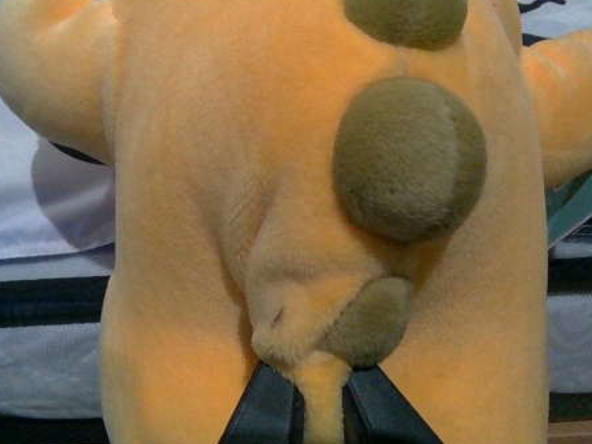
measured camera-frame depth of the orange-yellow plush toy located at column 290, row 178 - 3 inches.
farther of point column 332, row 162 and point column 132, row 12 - Point column 132, row 12.
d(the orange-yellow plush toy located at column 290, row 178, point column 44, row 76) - 3 inches.
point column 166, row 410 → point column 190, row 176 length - 2 inches.
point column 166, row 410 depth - 4 inches.
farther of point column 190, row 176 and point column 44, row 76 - Point column 44, row 76.
